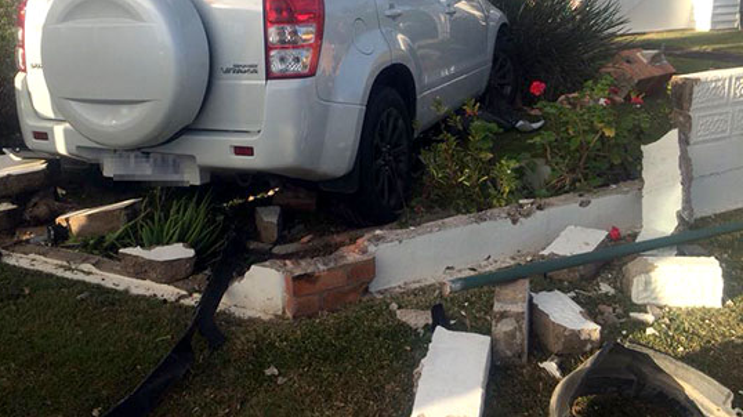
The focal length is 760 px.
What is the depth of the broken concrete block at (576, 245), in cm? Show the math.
Opposite edges: (548, 276), (608, 231)
Actual size ≈ 38.2 cm
Size in the image = √((608 - 548)² + (276 - 231)²) = 75 px
Distance = focal length × actual size / size in the image = 760 × 38.2 / 75 = 387.1 cm
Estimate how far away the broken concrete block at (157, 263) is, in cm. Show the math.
Opposite edges: (122, 267), (195, 260)
Actual size ≈ 37.9 cm
Size in the image = √((195 - 122)² + (267 - 260)²) = 73 px
Distance = focal length × actual size / size in the image = 760 × 37.9 / 73 = 394.6 cm
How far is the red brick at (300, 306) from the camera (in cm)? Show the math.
Opposite edges: (284, 311), (319, 304)
Actual size ≈ 16.2 cm
Size in the image = √((319 - 284)² + (311 - 304)²) = 36 px
Distance = focal length × actual size / size in the image = 760 × 16.2 / 36 = 342.0 cm
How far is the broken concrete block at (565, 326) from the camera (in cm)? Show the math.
Opposite edges: (532, 327), (601, 327)
Actual size ≈ 29.0 cm
Size in the image = 601 - 532 = 69 px
Distance = focal length × actual size / size in the image = 760 × 29.0 / 69 = 319.4 cm
